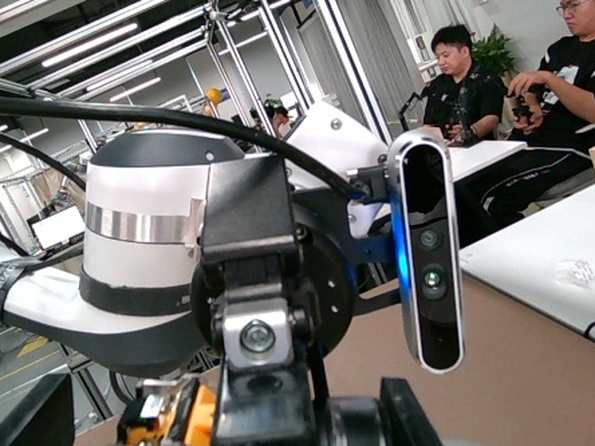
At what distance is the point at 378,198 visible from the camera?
216 millimetres

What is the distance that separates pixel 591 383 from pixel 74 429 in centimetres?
77.4

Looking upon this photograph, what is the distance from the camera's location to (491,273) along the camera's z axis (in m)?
1.147

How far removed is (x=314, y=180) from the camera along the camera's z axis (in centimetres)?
22.6

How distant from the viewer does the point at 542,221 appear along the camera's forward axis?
1289mm

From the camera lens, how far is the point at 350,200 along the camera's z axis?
21.5 cm

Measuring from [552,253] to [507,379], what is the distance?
0.409 meters

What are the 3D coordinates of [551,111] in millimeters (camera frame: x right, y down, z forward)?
(1117, -494, 2331)

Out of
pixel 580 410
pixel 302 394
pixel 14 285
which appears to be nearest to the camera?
pixel 302 394

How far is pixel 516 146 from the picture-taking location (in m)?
2.052

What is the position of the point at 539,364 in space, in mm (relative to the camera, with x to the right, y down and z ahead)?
(367, 216, 821)

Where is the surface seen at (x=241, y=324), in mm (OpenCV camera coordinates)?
(-14, 24, 125)

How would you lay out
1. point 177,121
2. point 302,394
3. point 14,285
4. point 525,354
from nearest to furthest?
point 302,394, point 177,121, point 14,285, point 525,354

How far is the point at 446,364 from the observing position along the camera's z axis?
21.3 cm

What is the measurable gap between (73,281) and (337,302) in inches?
7.79

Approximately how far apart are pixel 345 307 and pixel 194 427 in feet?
0.332

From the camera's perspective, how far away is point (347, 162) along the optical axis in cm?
24.4

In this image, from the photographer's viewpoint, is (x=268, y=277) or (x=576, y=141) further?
(x=576, y=141)

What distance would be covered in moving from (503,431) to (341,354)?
0.409m

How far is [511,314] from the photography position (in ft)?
3.201

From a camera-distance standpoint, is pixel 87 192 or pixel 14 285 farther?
pixel 14 285

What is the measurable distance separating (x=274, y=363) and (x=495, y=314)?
962 millimetres

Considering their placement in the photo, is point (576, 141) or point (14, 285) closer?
point (14, 285)
